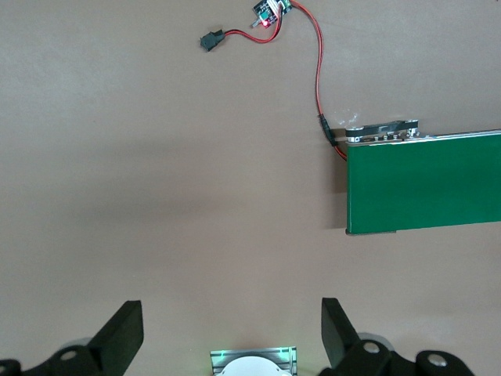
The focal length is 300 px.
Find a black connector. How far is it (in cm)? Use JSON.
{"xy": [209, 41], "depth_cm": 46.5}
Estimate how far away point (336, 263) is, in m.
0.61
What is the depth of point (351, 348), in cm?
11.0
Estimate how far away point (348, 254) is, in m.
0.60
